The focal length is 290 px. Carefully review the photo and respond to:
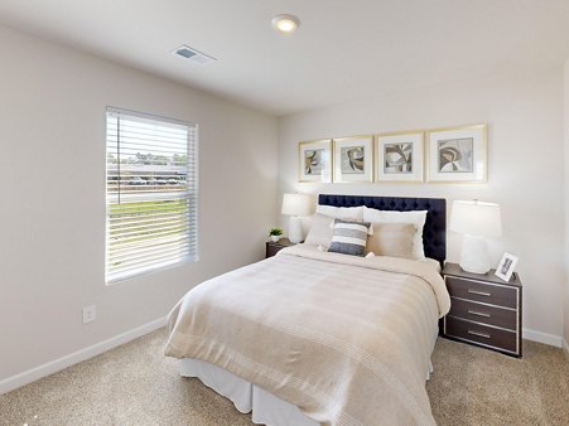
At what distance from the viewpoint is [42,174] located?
2301mm

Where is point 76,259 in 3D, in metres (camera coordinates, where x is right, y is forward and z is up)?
(-1.64, 2.49, -0.37)

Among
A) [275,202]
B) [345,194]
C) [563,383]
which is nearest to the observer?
[563,383]

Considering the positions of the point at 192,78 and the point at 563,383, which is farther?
the point at 192,78

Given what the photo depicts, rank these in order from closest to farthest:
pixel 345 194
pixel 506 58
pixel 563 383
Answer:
pixel 563 383 → pixel 506 58 → pixel 345 194

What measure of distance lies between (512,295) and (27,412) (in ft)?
11.4

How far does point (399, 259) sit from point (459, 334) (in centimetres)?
84

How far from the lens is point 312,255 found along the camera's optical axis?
2.85 metres

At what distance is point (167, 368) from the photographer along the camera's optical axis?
232cm

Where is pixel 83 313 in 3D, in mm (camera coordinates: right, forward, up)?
(-1608, 2530, -813)

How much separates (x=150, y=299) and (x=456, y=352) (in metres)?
2.83

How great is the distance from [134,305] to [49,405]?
3.06 ft

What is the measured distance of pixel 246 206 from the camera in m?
3.89

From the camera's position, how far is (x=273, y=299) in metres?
1.88

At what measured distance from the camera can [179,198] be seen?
10.5 feet

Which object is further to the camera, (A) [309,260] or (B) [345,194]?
(B) [345,194]

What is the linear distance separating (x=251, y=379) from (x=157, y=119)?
2469mm

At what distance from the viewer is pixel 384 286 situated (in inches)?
80.2

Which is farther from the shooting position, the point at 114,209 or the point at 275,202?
the point at 275,202

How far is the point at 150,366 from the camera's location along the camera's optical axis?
2.37 metres

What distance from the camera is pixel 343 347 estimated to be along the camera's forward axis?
55.8 inches

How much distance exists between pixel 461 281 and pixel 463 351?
0.58 m

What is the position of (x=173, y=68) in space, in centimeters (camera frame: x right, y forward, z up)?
(-98, 273, 130)
